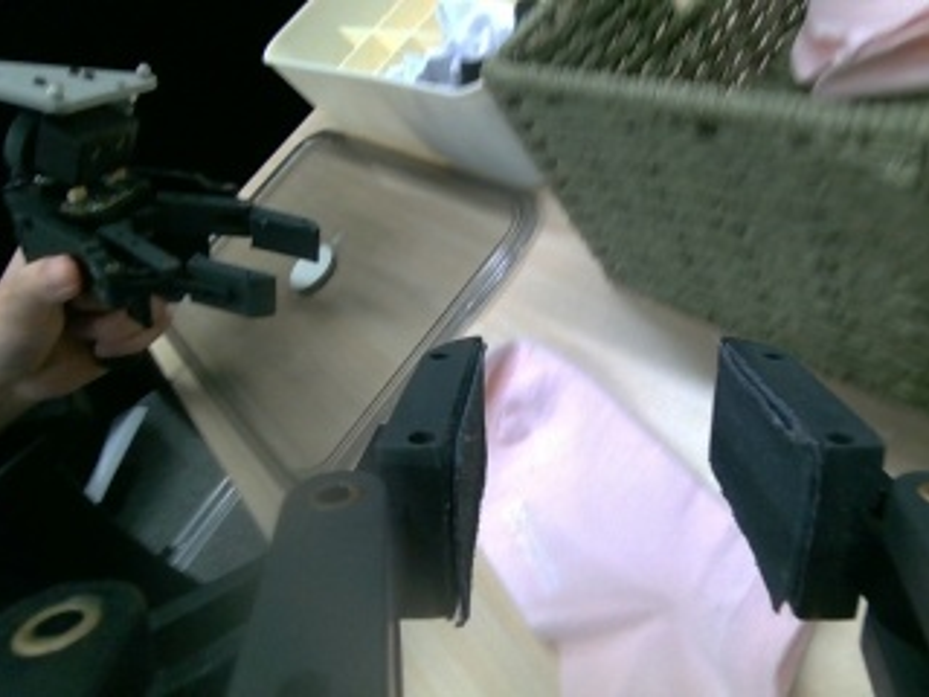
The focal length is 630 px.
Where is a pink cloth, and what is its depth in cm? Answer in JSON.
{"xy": [616, 547], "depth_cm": 22.8}
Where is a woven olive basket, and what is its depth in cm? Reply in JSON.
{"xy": [915, 236], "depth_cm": 13.9}
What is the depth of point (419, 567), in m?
0.07
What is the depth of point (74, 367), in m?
0.35
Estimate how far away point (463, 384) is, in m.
0.09
